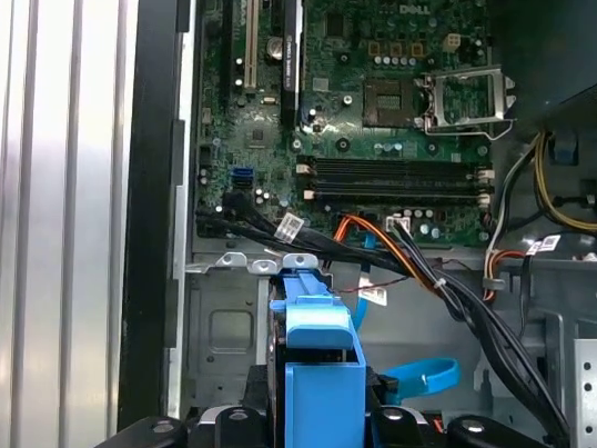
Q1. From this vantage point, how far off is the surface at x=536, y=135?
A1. roughly 14.5 inches

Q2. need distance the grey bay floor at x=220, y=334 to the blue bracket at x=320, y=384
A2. roughly 10.6 inches

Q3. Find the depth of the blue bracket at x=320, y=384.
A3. roughly 4.4 inches

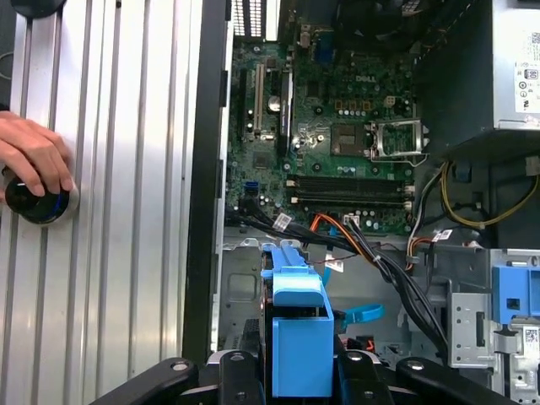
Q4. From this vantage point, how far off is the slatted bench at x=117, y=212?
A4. roughly 17.3 inches

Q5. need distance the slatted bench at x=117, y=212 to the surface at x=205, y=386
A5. roughly 15.1 inches

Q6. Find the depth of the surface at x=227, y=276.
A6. roughly 16.9 inches

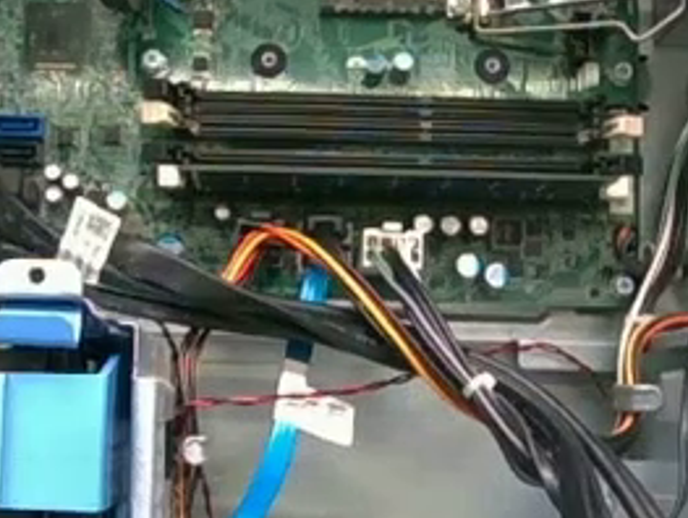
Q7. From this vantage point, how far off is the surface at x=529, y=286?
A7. roughly 13.7 inches

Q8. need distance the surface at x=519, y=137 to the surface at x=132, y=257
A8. roughly 5.6 inches

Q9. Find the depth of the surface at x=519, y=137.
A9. roughly 13.7 inches

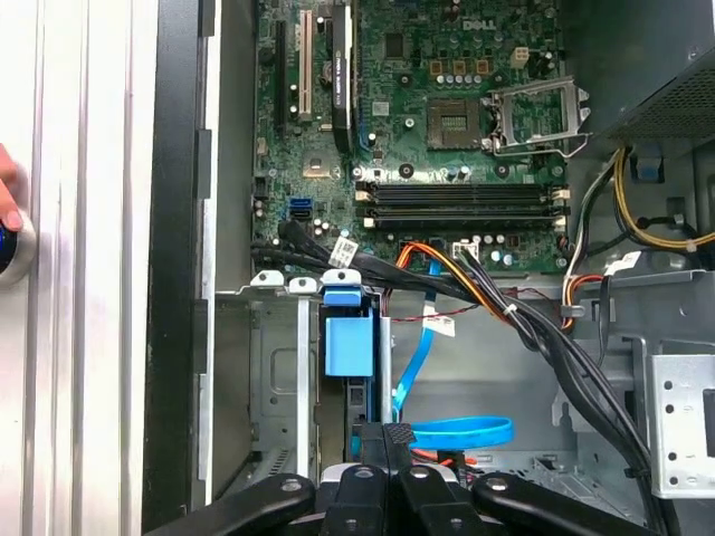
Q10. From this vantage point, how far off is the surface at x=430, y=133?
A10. roughly 13.7 inches

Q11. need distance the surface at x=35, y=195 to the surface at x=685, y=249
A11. roughly 19.9 inches

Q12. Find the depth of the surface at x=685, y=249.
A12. roughly 11.6 inches

